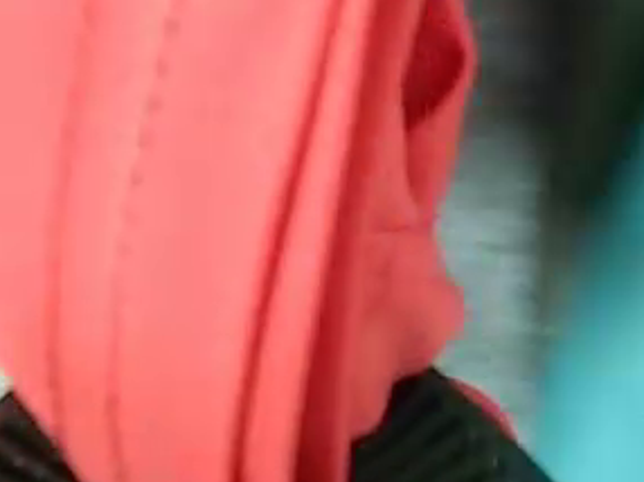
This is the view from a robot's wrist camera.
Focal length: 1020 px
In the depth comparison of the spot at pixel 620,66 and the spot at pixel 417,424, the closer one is the spot at pixel 417,424.
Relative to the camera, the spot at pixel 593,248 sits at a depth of 19.8 centimetres.
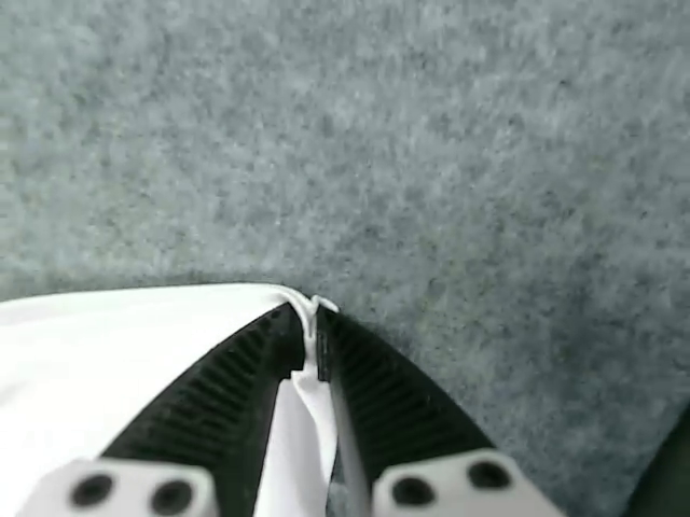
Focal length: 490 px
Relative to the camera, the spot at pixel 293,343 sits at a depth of 11.7 centimetres.
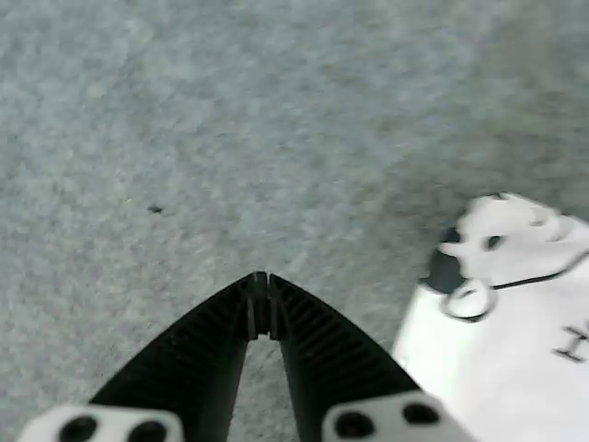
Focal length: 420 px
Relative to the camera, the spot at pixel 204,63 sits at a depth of 19.7 centimetres.
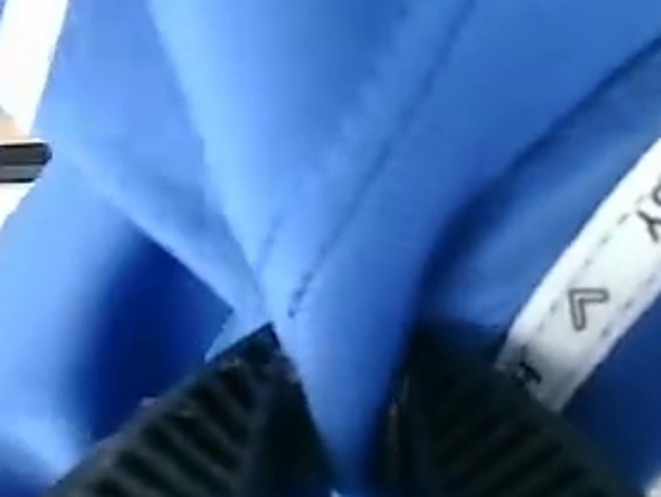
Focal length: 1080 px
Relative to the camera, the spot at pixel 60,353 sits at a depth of 13.7 centimetres.
